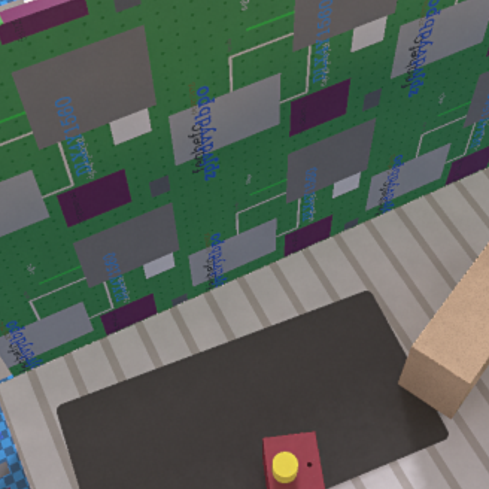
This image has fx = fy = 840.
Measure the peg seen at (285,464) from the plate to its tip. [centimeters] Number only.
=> 2.4
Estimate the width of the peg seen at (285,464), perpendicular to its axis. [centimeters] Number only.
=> 2.9
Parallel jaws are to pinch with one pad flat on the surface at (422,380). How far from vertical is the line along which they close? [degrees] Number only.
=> 90
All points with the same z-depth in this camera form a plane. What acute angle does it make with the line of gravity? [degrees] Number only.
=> 58
